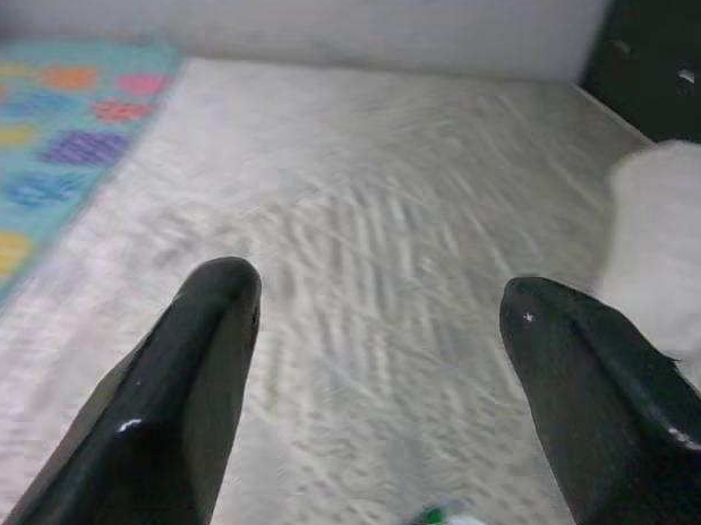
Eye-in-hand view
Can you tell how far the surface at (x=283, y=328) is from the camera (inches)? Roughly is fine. Its depth is about 22 inches.
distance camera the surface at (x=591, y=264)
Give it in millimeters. Somewhere near 727 millimeters.
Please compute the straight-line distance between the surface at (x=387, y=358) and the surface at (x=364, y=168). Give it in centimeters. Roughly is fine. Somewhere around 46 centimeters.
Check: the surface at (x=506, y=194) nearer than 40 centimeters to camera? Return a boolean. false
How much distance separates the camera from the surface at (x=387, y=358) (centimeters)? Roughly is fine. About 54 centimeters.
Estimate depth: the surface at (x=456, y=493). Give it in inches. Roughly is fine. 17 inches, roughly.
